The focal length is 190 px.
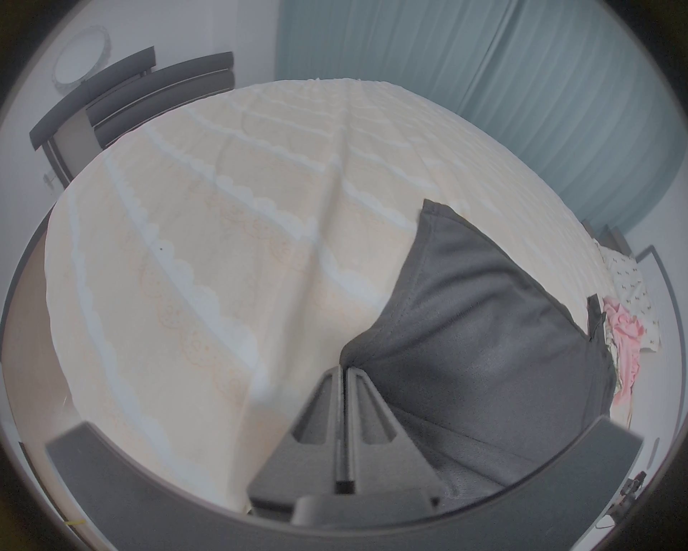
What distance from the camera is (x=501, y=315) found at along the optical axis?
11.0cm

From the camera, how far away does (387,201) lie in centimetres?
16.4

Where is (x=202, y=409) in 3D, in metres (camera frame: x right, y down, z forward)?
(-0.070, 0.066, 0.066)

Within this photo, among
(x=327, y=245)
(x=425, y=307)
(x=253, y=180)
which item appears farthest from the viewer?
(x=253, y=180)

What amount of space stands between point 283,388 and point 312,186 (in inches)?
6.05

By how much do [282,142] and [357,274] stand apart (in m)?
0.193

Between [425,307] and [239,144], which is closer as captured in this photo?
[425,307]

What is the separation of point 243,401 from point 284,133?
0.284m

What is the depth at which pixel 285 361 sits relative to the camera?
8.8cm

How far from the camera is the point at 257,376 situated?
81 millimetres

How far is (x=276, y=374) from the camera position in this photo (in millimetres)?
83

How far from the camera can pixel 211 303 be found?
92 mm

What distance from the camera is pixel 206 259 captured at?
4.10 inches

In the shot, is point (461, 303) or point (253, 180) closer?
point (461, 303)

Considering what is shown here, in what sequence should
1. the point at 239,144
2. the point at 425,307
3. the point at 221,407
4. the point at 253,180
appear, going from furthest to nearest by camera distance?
the point at 239,144 → the point at 253,180 → the point at 425,307 → the point at 221,407

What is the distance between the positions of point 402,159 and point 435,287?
0.612 feet

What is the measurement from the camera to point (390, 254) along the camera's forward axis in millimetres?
134

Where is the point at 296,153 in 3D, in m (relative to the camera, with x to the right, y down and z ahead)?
(-0.051, -0.135, 0.180)

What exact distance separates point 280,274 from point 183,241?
78 mm

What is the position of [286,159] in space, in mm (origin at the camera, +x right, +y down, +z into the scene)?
(-59, -122, 172)

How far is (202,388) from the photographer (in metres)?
0.071

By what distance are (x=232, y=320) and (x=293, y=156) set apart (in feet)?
0.573

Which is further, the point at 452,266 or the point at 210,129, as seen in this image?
the point at 210,129
